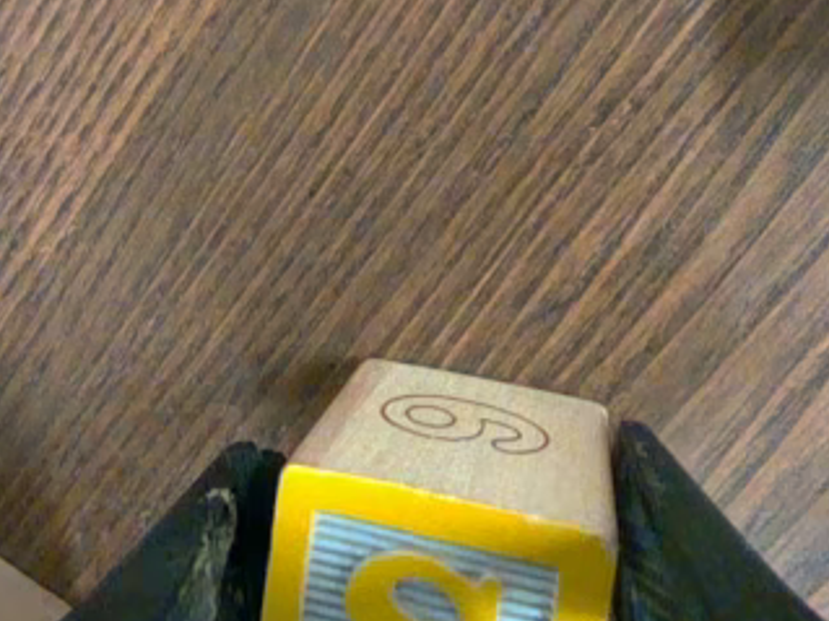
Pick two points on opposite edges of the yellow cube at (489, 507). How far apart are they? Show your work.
Actual span ≈ 3.1 cm
Opposite edges: (276, 507), (612, 507)
Span in pixels = 612 − 276 = 336 px
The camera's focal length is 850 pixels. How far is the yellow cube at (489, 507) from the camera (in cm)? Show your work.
Distance from the camera = focal length × actual span ÷ span in pixels = 850 × 3.1 ÷ 336 = 7.8 cm
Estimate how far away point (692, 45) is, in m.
0.098
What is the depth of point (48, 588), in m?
0.125
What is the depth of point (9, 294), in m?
0.121
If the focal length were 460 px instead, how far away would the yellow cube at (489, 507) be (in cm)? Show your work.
Distance from the camera = focal length × actual span ÷ span in pixels = 460 × 3.1 ÷ 336 = 4.2 cm
